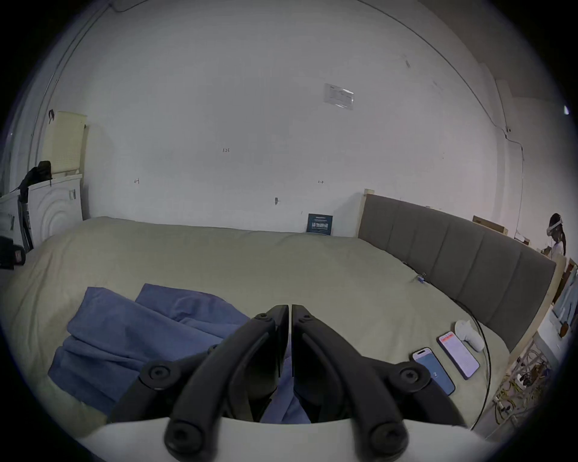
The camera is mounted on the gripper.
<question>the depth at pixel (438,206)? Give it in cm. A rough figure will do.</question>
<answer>It's about 133 centimetres away.</answer>
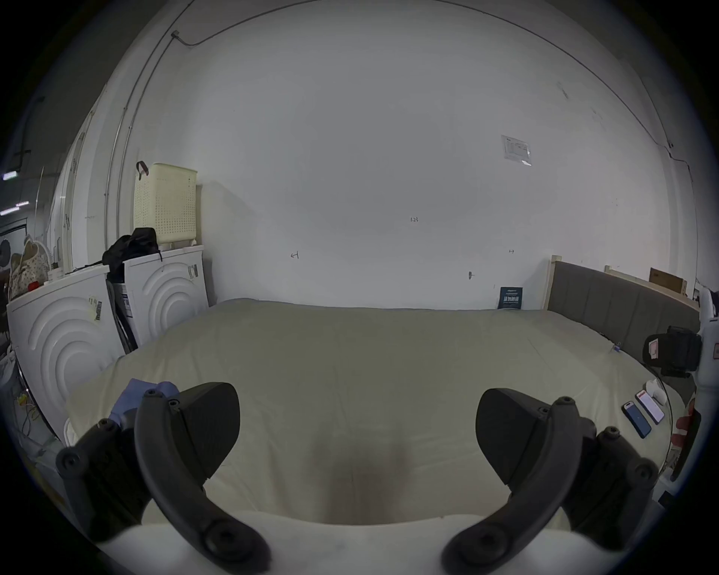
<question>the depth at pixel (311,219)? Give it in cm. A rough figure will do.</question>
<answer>It's about 107 centimetres away.</answer>
